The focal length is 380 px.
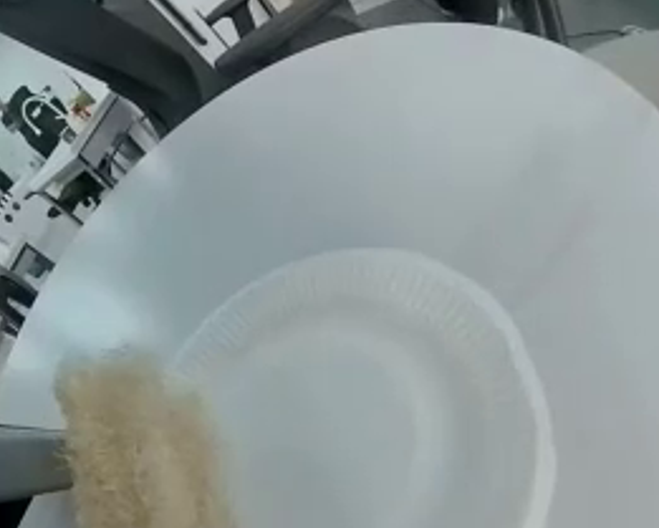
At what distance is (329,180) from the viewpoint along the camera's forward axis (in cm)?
21.8

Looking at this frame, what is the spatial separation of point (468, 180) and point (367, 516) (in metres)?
0.138

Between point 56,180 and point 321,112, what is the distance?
2054 mm

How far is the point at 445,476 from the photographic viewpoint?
107mm

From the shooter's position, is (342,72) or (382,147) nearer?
(382,147)

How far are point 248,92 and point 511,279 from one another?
0.294m

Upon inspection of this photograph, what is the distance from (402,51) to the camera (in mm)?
271

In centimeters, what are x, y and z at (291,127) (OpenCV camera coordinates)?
(-2.2, -9.5, 27.5)

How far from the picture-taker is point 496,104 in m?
0.201

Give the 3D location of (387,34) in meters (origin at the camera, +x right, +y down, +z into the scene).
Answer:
(0.052, -0.172, 0.296)

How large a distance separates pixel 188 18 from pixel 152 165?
152.1 centimetres

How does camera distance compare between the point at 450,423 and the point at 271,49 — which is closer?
the point at 450,423

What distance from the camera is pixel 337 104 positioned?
0.874ft

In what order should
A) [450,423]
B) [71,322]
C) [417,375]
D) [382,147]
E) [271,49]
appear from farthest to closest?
[271,49]
[71,322]
[382,147]
[417,375]
[450,423]

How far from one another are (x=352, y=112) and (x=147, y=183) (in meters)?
0.207

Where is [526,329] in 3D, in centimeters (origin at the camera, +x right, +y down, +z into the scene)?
(6.2, 1.8, 12.4)

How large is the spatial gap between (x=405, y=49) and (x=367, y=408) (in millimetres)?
242

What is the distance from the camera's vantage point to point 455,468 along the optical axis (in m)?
0.110

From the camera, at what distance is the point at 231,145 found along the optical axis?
0.995 feet

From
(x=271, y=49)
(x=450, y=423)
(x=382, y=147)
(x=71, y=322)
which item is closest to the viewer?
(x=450, y=423)

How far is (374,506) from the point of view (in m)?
0.108

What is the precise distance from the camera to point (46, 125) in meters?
1.661

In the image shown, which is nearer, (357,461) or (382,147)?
(357,461)
